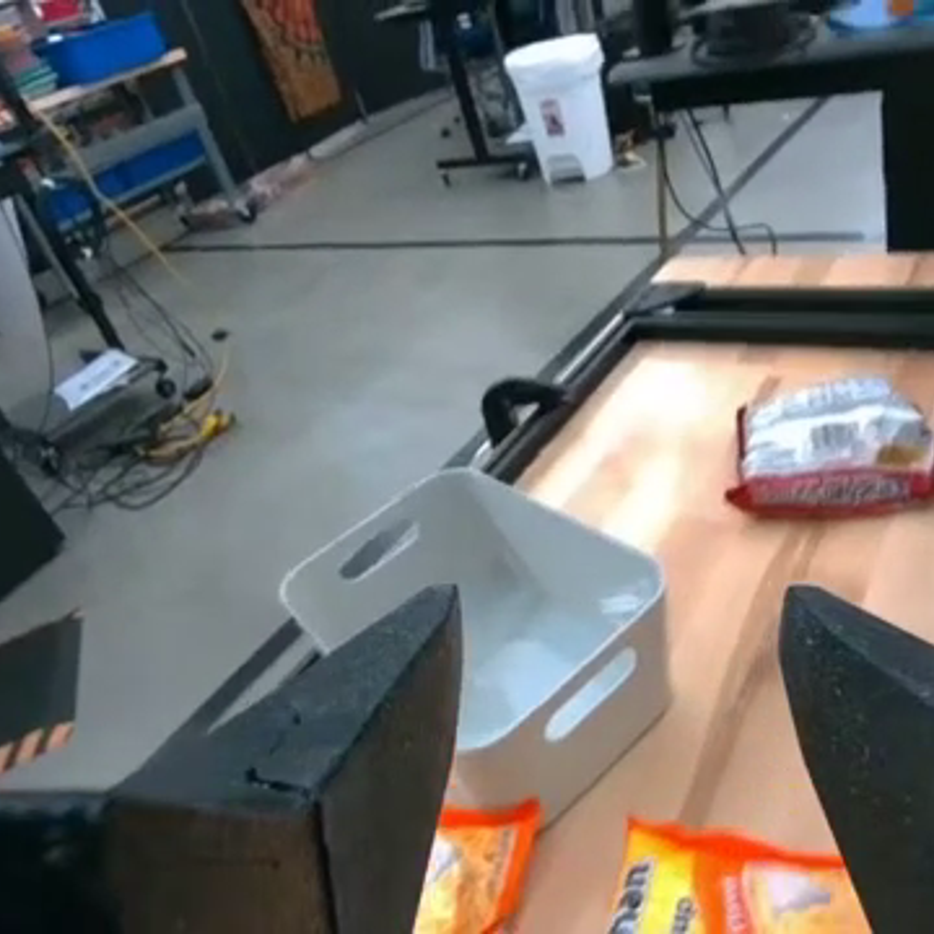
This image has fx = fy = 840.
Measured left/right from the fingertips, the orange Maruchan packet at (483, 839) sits 3.9 centimeters to the left.
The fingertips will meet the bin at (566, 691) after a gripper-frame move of 0.2 centimeters to the left, 16.0 centimeters down and 21.9 centimeters forward.
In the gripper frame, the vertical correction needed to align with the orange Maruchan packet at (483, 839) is 22.4 centimeters down.
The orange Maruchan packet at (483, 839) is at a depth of 37.3 centimeters.
